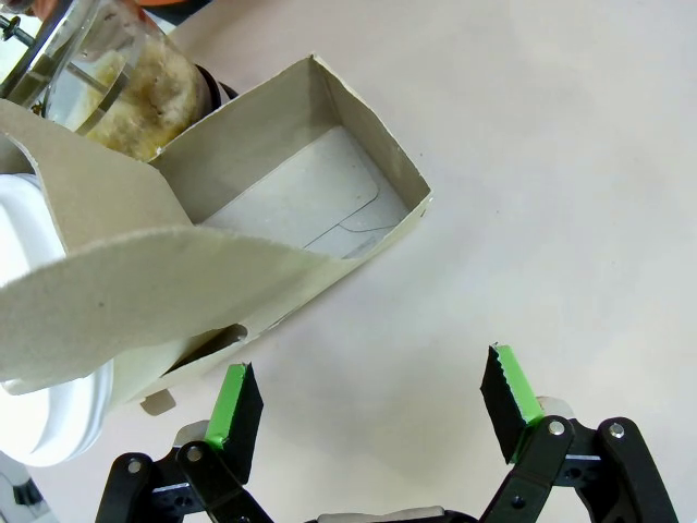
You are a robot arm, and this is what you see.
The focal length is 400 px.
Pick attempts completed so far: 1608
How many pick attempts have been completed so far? So far, 1608 pick attempts have been completed.
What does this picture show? A robot gripper with black and green fingers is over a pale surface, near an open cardboard box, a clear container and a white plastic object.
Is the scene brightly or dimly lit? Brightly lit
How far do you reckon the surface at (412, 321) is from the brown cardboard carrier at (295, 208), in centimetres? 10.2 cm
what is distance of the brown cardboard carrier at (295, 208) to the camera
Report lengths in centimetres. 24.9 cm
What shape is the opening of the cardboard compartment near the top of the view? Roughly rectangular
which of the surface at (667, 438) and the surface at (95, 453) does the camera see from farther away the surface at (95, 453)
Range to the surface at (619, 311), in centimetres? 21.6 cm
